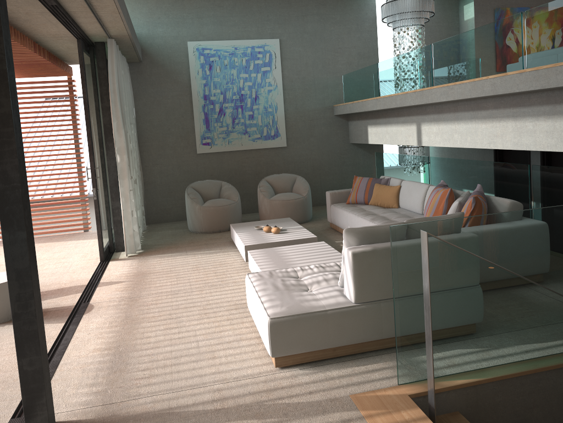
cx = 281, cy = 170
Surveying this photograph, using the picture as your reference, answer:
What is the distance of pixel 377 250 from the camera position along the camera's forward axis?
330cm

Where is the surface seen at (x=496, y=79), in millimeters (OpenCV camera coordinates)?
(2118, -897, 4793)

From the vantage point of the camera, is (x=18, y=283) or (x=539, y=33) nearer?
(x=18, y=283)

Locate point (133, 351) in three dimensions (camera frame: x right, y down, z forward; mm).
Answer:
(-1120, 1365, 3671)

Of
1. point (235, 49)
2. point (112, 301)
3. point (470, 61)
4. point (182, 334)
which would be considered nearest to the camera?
point (182, 334)

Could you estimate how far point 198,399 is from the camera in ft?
9.66

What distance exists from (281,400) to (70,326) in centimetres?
231

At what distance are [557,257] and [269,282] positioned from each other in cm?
201

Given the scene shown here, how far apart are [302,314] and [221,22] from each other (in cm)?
699

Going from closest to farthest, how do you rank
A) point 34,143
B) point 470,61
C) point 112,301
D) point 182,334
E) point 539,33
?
1. point 182,334
2. point 539,33
3. point 112,301
4. point 470,61
5. point 34,143

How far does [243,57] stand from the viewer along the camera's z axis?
9.12 m

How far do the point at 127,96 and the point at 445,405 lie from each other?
6584 millimetres

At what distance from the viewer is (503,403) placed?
2990 millimetres

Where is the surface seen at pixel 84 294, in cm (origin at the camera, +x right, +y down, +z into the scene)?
(-208, 130, 513)

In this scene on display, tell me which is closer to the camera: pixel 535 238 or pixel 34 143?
pixel 535 238

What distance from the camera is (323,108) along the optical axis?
9559 millimetres

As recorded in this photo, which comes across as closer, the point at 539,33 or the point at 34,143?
the point at 539,33

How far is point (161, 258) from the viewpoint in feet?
21.1

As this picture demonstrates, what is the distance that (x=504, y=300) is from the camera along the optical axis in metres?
3.07

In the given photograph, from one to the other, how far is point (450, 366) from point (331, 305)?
0.81 meters

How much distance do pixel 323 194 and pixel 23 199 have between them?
7429 millimetres

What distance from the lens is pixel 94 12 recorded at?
5065mm

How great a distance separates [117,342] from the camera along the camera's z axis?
12.6 feet
